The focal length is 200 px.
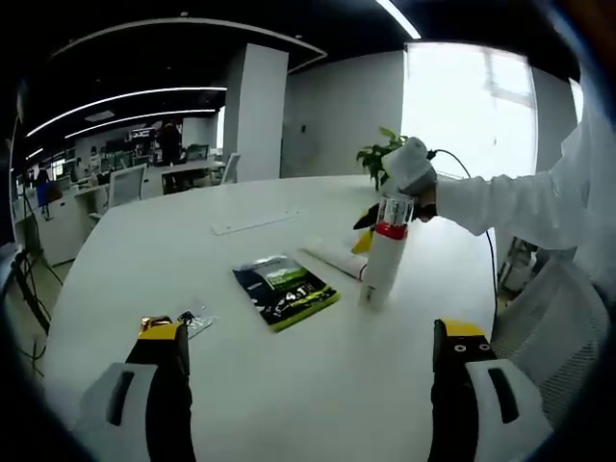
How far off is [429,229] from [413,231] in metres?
0.092

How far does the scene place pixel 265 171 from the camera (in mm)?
3108

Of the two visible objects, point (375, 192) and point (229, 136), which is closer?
point (375, 192)

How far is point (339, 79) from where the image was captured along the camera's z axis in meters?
2.687

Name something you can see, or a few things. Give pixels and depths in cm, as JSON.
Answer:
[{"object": "white table", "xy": [250, 385], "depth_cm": 15.8}, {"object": "white pump bottle", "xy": [383, 258], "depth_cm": 24.1}, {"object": "white tube", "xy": [332, 256], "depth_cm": 38.4}, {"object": "small gold packet", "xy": [149, 321], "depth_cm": 19.7}, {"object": "potted plant", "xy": [374, 158], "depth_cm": 99.9}]

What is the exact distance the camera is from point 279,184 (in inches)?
41.64

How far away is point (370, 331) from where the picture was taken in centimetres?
23.9

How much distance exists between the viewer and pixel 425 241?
519mm

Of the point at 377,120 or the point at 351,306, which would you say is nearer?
the point at 351,306

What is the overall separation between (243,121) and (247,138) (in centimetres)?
26.5

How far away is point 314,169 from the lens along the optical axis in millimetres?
3559

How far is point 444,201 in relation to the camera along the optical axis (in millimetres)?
261

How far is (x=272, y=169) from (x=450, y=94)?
2870 mm

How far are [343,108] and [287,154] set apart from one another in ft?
5.350

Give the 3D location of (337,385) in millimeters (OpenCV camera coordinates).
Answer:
(27, 161, 166)

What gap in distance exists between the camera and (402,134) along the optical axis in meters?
2.270

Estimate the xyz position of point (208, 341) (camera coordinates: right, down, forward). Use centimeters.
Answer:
(-12.7, 13.6, 20.0)

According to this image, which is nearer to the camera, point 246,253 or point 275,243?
point 246,253
